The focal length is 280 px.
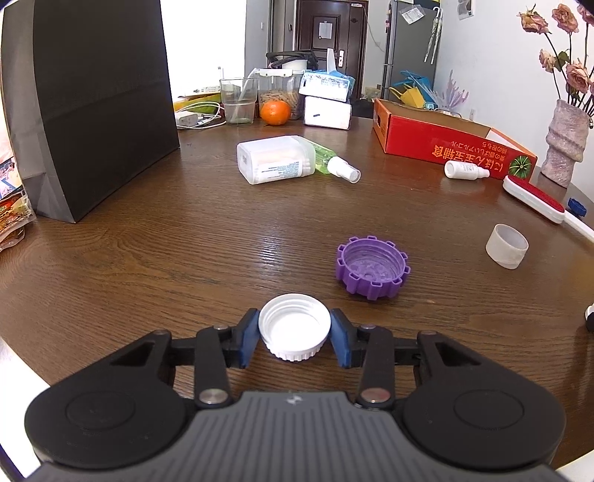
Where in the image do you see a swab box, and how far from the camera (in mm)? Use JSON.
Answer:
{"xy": [274, 159], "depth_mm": 308}

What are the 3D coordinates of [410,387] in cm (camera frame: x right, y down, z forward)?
(6.4, 7.9, 13.3)

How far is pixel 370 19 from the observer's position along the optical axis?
3.223 metres

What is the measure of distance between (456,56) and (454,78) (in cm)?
23.7

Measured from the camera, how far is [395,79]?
2.514 m

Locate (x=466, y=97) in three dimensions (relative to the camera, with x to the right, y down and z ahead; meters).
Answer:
(1.320, -1.159, 1.617)

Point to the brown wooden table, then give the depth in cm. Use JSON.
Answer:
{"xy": [185, 252], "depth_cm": 22.1}

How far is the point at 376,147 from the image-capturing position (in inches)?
18.34

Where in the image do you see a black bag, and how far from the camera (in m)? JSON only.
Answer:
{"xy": [92, 104], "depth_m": 0.232}

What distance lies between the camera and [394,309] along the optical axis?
0.594 ft

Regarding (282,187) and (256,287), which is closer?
(256,287)

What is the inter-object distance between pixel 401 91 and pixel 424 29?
2.779ft

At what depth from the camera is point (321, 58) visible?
3732mm

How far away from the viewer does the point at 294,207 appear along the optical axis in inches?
11.07

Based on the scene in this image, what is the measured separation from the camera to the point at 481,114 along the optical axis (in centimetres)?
141.4

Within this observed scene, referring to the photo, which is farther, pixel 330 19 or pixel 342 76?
pixel 330 19

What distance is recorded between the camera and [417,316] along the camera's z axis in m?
0.177

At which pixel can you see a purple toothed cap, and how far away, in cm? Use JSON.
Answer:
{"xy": [372, 269], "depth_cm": 19.8}

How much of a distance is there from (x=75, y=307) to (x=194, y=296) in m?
0.104

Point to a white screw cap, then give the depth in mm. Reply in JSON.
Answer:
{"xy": [295, 328], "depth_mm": 148}

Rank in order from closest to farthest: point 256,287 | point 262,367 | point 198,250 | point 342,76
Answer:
point 262,367, point 256,287, point 198,250, point 342,76

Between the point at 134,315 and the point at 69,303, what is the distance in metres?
0.070
